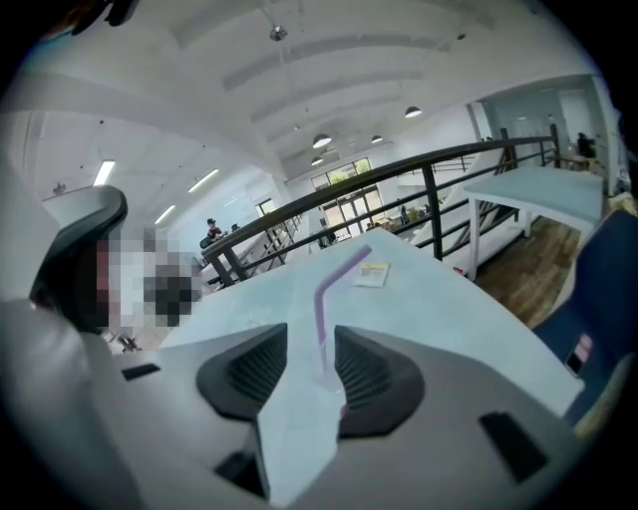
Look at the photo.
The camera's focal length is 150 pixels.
- Quick one: pixel (304, 339) or pixel (207, 137), which is farther out from the camera? Use a full sentence.
- Of the two, pixel (207, 137) and pixel (304, 339), the farther is pixel (207, 137).
- What is the distance between pixel (397, 310) and pixel (408, 254), measured point to point? Use a full sentence.
- The vector from pixel (397, 310) to pixel (408, 254) has a length of 20.8cm.
- what depth is pixel (397, 310) at
Use a full sentence.
- The depth of pixel (397, 310) is 27.0cm.
- farther from camera: pixel (341, 192) than pixel (417, 322)?
- Yes.
